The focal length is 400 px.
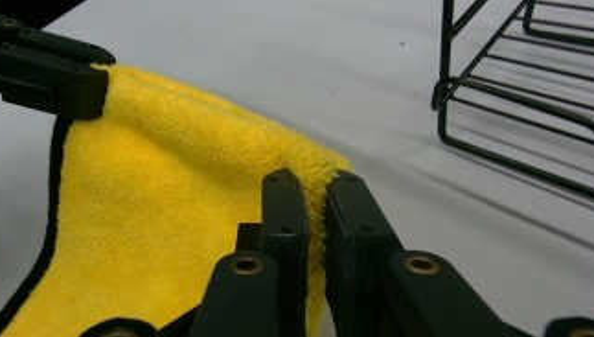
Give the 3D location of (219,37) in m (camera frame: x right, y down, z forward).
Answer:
(-0.068, -0.114, 0.348)

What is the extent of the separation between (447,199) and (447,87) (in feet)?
0.18

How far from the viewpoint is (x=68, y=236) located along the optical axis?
0.583 feet

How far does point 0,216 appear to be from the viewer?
265 mm

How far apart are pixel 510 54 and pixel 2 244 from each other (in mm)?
346

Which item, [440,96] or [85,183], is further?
[440,96]

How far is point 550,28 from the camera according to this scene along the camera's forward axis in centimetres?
26.4

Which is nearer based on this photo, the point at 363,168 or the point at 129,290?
the point at 129,290

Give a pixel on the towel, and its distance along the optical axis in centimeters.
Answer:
(162, 203), 15.7 centimeters

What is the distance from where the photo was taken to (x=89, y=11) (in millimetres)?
450

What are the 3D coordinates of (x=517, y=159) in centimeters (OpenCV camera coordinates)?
(11.1, -0.5, 20.9)

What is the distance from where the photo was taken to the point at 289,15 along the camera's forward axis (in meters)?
0.34

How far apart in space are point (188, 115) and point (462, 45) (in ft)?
0.68

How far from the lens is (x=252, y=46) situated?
32.7cm

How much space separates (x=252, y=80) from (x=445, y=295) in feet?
0.85

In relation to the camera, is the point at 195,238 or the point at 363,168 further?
the point at 363,168

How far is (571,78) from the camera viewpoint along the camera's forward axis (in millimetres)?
235

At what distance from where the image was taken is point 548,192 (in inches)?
7.64
